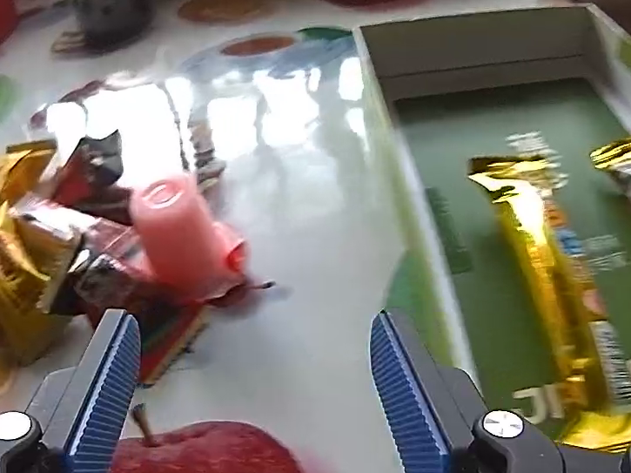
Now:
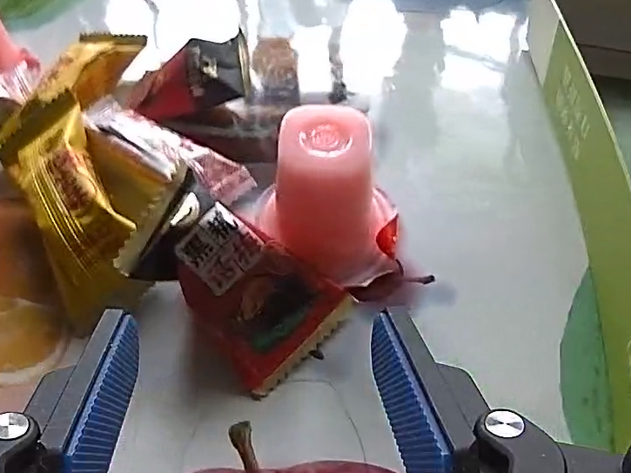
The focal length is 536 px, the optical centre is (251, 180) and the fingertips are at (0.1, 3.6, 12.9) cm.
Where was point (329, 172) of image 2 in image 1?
[166, 218]
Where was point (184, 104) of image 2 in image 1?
[83, 189]
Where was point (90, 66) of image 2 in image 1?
[14, 170]
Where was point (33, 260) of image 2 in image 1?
out of view
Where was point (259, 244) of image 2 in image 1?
[133, 277]
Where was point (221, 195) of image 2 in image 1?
[112, 250]
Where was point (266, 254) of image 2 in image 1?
[138, 284]
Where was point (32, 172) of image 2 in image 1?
out of view
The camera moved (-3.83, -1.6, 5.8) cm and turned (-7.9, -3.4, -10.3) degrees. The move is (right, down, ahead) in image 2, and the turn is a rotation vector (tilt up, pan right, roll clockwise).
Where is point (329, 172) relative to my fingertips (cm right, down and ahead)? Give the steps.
In image 1: (166, 218)
Lens distortion: small
With the camera's turn undone = (166, 218) rotated by (7.9, 3.4, 10.3) degrees = (199, 131)
Parallax in x = 199 - 329 = -130 px
Pixels from centre = 199 - 251 = -52 px
Depth = (focal length * move right - pixels from centre * move ahead) / parallax = (536 * (-3.83) - (-52) * 5.8) / (-130) = (-2052.88 - (-301.6)) / (-130) = -1751.28 / (-130) = 13.5 cm
Right of the camera = (x - centre x) * depth / focal length = (329 - 251) * 13.5 / 536 = 2.0 cm
Down from the camera = (y - centre y) * depth / focal length = (172 - 180) * 13.5 / 536 = -0.2 cm
Offset = (right, down, depth) - fingertips = (2.0, -0.2, 13.5) - (0.1, 3.6, 12.9) = (1.9, -3.8, 0.6) cm
If I closed now, would that point be between the fingertips? no
